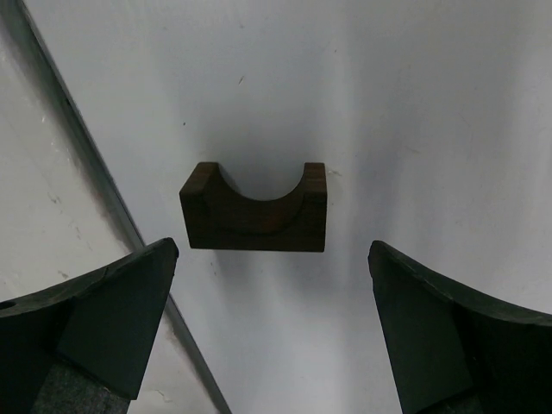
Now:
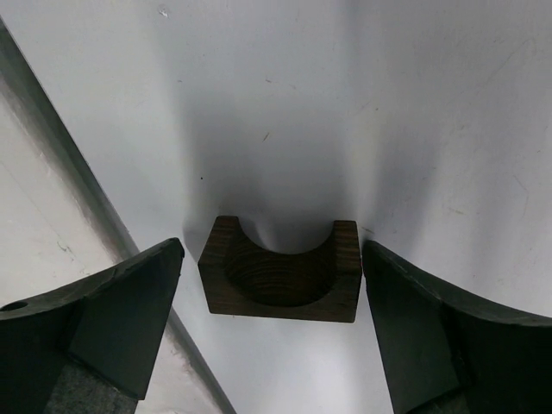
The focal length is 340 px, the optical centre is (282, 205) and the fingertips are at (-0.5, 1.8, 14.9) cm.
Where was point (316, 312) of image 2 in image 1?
[288, 241]
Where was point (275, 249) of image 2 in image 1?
[252, 195]
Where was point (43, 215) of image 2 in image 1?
[36, 164]
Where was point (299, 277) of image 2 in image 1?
[273, 214]
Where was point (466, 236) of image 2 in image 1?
[422, 175]
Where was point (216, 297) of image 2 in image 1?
[196, 229]
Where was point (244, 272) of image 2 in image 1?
[223, 208]
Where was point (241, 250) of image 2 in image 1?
[220, 190]
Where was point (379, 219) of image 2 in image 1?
[344, 159]
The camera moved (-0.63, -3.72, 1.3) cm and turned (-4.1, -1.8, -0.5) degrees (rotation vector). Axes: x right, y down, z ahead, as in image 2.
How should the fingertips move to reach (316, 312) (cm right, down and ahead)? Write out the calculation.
In image 1: (288, 241)
Lens distortion: small
With the camera's turn undone = (288, 241) rotated by (4.1, 1.8, 0.5) degrees = (298, 217)
Shift in y = 217 - 312 = -95 px
Pixels from centre = 217 - 205 = 12 px
Depth = (focal length * move down - pixels from centre * move ahead) / shift = (340 * (-3.72) - 12 * 1.3) / (-95) = (-1264.8 - 15.6) / (-95) = -1280.4 / (-95) = 13.5 cm
Right of the camera = (x - centre x) * depth / focal length = (316 - 282) * 13.5 / 340 = 1.4 cm
Down from the camera = (y - centre y) * depth / focal length = (312 - 205) * 13.5 / 340 = 4.2 cm
From the fingertips = (right, down, depth) - fingertips = (1.4, 4.2, 13.5) - (-0.5, 1.8, 14.9) = (1.9, 2.4, -1.4) cm
Between the fingers? maybe
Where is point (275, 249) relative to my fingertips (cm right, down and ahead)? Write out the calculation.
In image 1: (252, 195)
Lens distortion: small
With the camera's turn undone = (252, 195) rotated by (4.1, 1.8, 0.5) degrees = (263, 170)
Shift in y = 170 - 249 = -79 px
Pixels from centre = 170 - 205 = -35 px
Depth = (focal length * move down - pixels from centre * move ahead) / shift = (340 * (-3.72) - (-35) * 1.3) / (-79) = (-1264.8 - (-45.5)) / (-79) = -1219.3 / (-79) = 15.4 cm
Right of the camera = (x - centre x) * depth / focal length = (275 - 282) * 15.4 / 340 = -0.3 cm
Down from the camera = (y - centre y) * depth / focal length = (249 - 205) * 15.4 / 340 = 2.0 cm
From the fingertips = (right, down, depth) - fingertips = (-0.3, 2.0, 15.4) - (-0.5, 1.8, 14.9) = (0.2, 0.2, 0.5) cm
Between the fingers? yes
